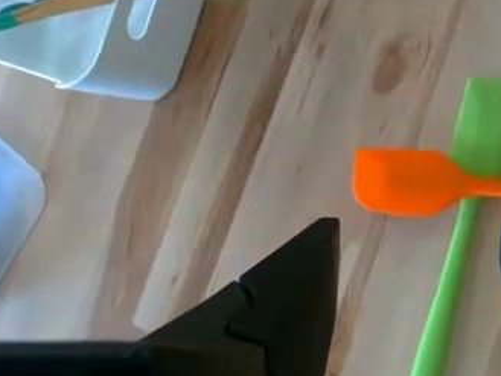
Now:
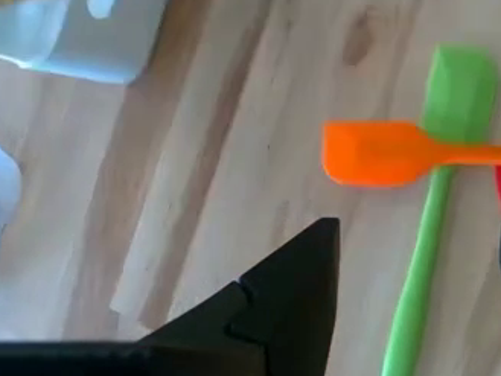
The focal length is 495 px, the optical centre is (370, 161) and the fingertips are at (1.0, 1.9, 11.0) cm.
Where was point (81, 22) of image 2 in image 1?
[120, 41]
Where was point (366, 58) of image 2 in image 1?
[397, 86]
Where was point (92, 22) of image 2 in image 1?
[129, 41]
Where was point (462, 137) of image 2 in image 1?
[491, 170]
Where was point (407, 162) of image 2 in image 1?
[436, 192]
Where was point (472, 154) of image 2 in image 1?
out of view
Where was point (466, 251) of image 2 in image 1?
[491, 282]
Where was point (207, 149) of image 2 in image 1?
[236, 169]
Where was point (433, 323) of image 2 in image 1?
[457, 350]
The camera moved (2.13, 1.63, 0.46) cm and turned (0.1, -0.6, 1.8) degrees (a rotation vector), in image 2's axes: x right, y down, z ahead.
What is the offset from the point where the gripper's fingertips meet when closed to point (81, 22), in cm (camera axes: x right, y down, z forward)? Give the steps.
Same point in image 1: (120, 41)
Lens distortion: small
With the camera's turn undone = (120, 41) rotated by (-0.1, 0.6, -1.8) degrees = (123, 50)
Disparity in x = 123 − 81 = 42 px
Pixels from centre = 123 − 370 = -247 px
Depth = (focal length × move right − pixels from centre × move ahead) / disparity = (495 × 2.13 − (-247) × 0.46) / 42 = (1054.35 − (-113.62)) / 42 = 1167.97 / 42 = 27.8 cm
Right of the camera ≈ -16.4 cm
Down from the camera ≈ -7.9 cm
From the fingertips = (right, down, depth) − fingertips = (-16.4, -7.9, 27.8) − (1.0, 1.9, 11.0) = (-17.4, -9.8, 16.8) cm
Would the fingertips close on that exact spot? no
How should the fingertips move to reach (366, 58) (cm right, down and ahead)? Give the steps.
Same point in image 1: (397, 86)
Lens distortion: small
With the camera's turn undone = (397, 86) rotated by (-0.1, 0.6, -1.8) degrees = (400, 86)
Disparity in x = 400 − 366 = 34 px
Pixels from centre = 400 − 370 = 30 px
Depth = (focal length × move right − pixels from centre × move ahead) / disparity = (495 × 2.13 − 30 × 0.46) / 34 = (1054.35 − 13.8) / 34 = 1040.55 / 34 = 30.6 cm
Right of the camera = (x − centre x) × depth / focal length = (366 − 370) × 30.6 / 495 = -0.2 cm
Down from the camera = (y − centre y) × depth / focal length = (58 − 161) × 30.6 / 495 = -6.4 cm
From the fingertips = (right, down, depth) − fingertips = (-0.2, -6.4, 30.6) − (1.0, 1.9, 11.0) = (-1.2, -8.3, 19.6) cm
Would the fingertips close on that exact spot? no
